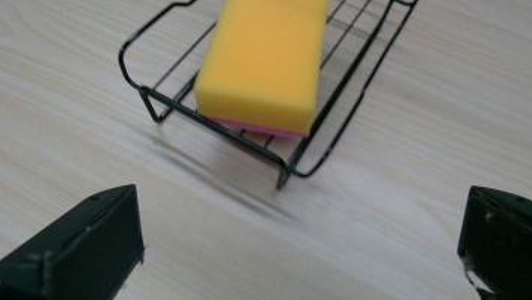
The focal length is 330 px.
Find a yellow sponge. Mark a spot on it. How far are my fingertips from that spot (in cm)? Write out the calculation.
Where the fingertips would meet: pixel (295, 193), depth ≈ 11.2 cm
Yellow sponge: pixel (256, 80), depth ≈ 18.9 cm
Ahead = object depth − fingertip depth = 18.9 − 11.2 = 7.7 cm
Right of the fingertips ≈ -1.6 cm
Down from the fingertips ≈ -6.1 cm
Distance = √(ahead² + right² + down²) = √(7.7² + (-1.6)² + (-6.1)²) = 10.0 cm
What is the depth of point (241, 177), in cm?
23.6
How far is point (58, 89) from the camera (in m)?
0.261
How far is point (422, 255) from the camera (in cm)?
21.8
